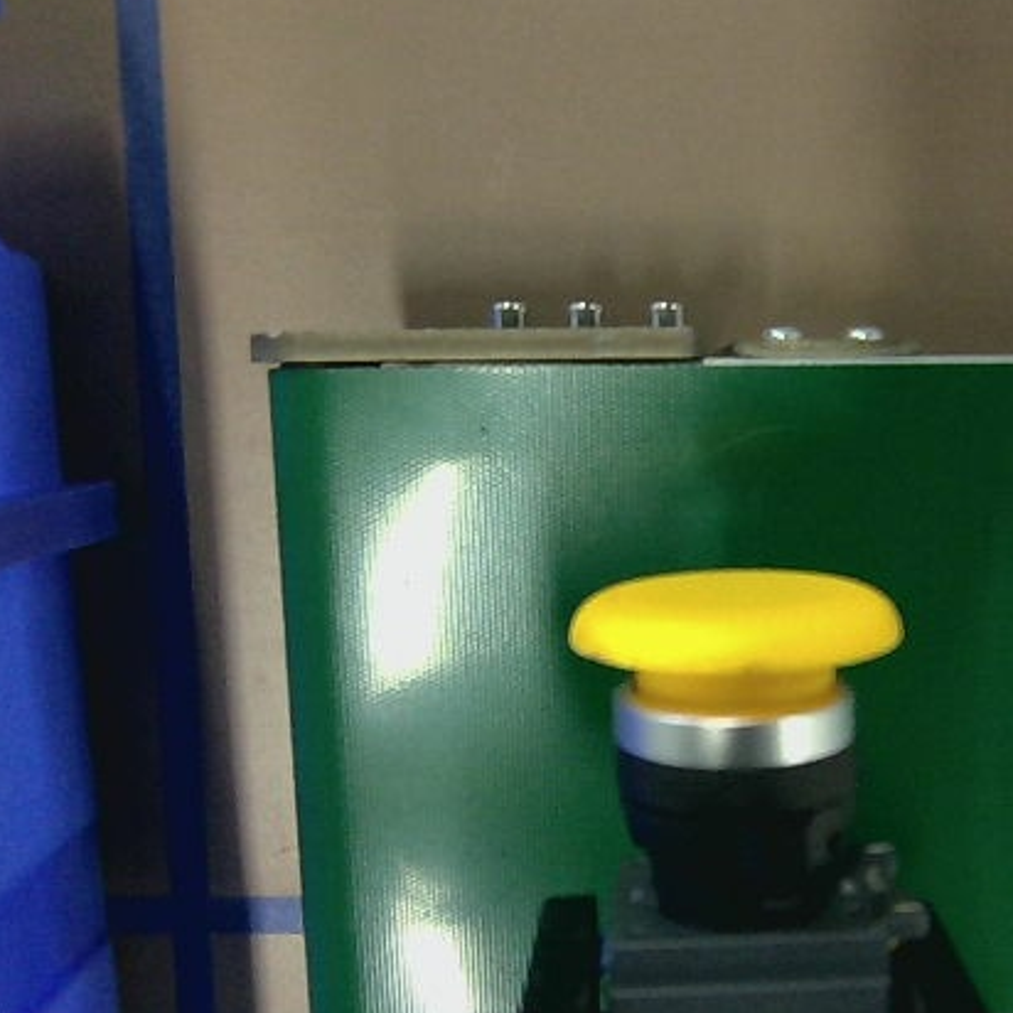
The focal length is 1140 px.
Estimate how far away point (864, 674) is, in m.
0.212
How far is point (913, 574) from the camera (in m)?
0.209
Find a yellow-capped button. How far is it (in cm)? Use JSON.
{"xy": [748, 642], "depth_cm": 13.4}
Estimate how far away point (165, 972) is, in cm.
29.6
